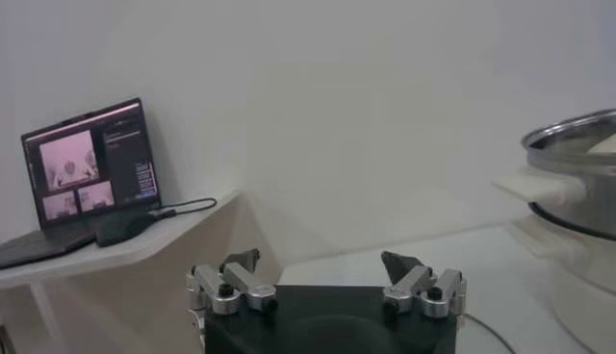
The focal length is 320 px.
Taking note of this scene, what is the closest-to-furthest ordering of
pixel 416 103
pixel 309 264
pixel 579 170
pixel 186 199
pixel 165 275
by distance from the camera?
pixel 579 170, pixel 416 103, pixel 309 264, pixel 186 199, pixel 165 275

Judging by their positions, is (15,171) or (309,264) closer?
(309,264)

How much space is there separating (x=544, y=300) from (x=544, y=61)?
434 millimetres

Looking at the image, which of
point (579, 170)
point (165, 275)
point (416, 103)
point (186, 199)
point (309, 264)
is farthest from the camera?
point (165, 275)

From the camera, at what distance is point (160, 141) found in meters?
0.758

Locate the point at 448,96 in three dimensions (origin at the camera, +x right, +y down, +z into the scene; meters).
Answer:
(0.275, -0.162, 0.627)

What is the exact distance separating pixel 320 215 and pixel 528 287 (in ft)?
1.317

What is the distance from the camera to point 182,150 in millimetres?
751

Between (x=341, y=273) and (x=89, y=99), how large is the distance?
0.731 meters

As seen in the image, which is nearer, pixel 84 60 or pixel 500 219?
pixel 500 219

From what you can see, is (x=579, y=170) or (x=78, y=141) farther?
(x=78, y=141)

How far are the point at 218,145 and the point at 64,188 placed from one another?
41.2cm

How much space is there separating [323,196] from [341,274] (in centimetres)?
17.3

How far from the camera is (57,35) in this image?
2.472ft

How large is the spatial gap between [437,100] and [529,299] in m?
0.382

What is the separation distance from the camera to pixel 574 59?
576 mm

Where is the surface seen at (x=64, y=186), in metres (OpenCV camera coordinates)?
(-0.606, 0.019, 0.776)

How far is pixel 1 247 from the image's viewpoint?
2.237 ft

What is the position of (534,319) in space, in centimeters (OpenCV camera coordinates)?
(28.3, 17.7, 39.3)

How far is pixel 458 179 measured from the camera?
25.64 inches

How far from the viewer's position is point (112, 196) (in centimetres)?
74.5

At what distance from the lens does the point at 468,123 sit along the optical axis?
629 mm

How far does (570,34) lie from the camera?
1.869 ft
